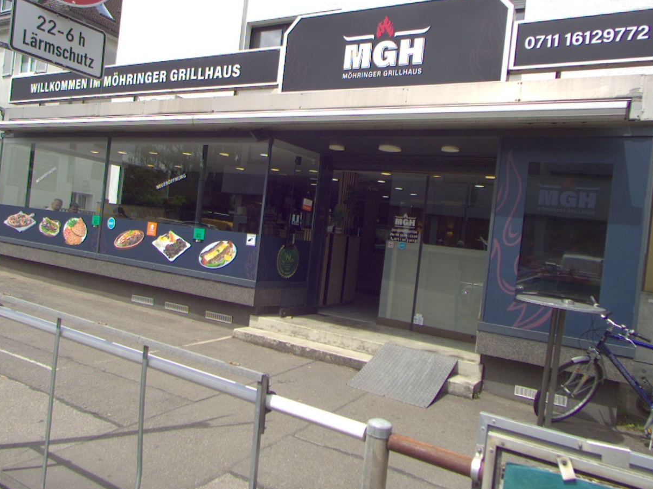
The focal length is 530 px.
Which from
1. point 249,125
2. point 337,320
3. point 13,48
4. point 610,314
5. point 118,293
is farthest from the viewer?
point 118,293

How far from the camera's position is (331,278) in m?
8.76

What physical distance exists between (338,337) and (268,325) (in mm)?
1044

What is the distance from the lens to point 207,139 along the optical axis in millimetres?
7612

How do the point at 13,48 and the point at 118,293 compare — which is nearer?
the point at 13,48

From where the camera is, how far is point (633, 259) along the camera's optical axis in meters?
5.11

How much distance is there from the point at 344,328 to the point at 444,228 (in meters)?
9.41

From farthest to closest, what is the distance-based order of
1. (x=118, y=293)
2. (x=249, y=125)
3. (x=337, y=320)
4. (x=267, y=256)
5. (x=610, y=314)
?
(x=118, y=293) > (x=337, y=320) > (x=267, y=256) > (x=249, y=125) > (x=610, y=314)

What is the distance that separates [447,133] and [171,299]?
15.1ft

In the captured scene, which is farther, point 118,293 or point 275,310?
point 118,293

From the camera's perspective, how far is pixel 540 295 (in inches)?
216

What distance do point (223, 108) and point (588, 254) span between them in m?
4.88

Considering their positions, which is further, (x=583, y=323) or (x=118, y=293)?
(x=118, y=293)

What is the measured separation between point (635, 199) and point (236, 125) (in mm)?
4489

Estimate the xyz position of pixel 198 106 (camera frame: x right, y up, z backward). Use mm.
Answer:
(-1873, 1923, -7607)

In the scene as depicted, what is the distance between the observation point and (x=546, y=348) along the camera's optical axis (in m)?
5.38

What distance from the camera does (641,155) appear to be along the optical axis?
5103mm

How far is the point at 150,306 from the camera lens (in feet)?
26.6

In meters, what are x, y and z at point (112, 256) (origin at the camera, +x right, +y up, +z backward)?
(-3.49, -0.18, -8.43)

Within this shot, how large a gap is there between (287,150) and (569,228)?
3714 millimetres

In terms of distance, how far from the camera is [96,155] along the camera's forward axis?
1160 centimetres

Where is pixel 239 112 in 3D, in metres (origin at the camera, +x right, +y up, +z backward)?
(-1.20, 1.75, -7.25)

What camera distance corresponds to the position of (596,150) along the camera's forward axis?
5278mm
